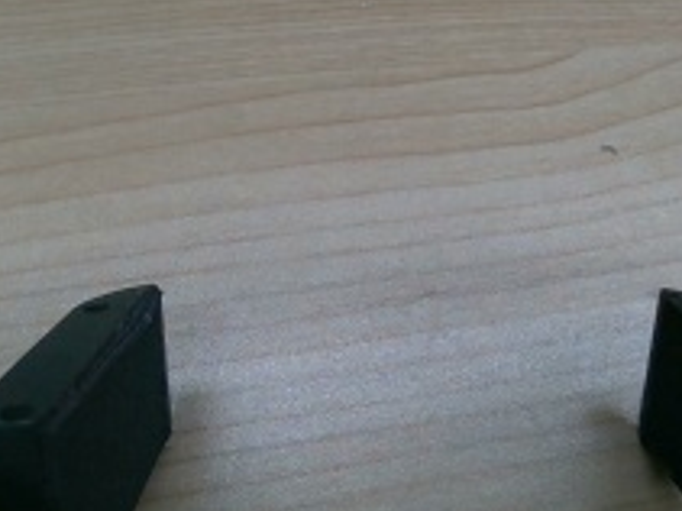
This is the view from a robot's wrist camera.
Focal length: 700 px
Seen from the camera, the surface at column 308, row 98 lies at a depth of 0.138 m.
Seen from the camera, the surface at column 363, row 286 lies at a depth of 0.116 m.
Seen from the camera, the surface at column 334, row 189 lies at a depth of 0.127 m.
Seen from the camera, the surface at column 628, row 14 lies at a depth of 0.152 m.
